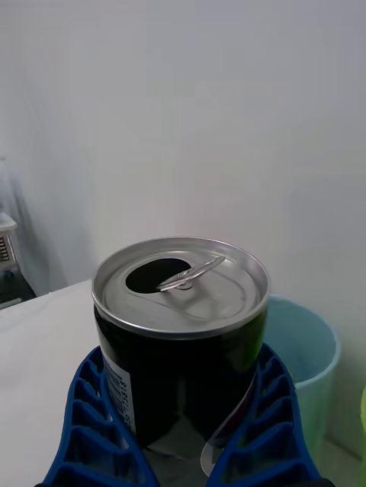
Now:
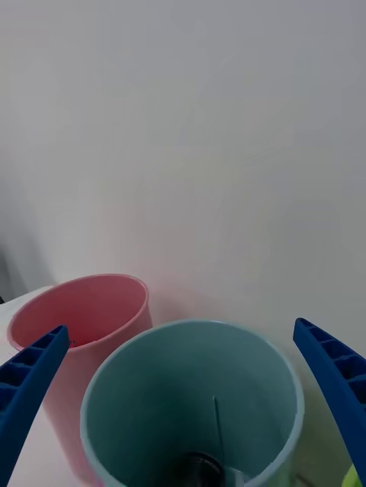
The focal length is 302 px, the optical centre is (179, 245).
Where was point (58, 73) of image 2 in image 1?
[142, 99]
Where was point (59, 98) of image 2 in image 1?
[140, 119]
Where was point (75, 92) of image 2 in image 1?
[156, 115]
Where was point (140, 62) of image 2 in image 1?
[221, 98]
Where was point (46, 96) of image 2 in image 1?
[127, 116]
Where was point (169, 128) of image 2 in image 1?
[240, 149]
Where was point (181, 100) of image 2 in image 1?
[253, 129]
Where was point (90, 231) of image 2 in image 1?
[151, 229]
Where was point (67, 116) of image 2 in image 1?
[145, 134]
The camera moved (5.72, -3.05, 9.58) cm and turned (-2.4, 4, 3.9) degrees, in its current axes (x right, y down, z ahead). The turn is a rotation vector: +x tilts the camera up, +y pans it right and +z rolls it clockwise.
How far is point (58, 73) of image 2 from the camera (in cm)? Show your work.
Same point in image 1: (142, 99)
Lens distortion: too large to triangulate
Estimated depth ≈ 45.5 cm
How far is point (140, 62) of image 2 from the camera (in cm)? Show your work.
Same point in image 1: (221, 98)
Lens distortion: too large to triangulate
Estimated depth ≈ 32.4 cm
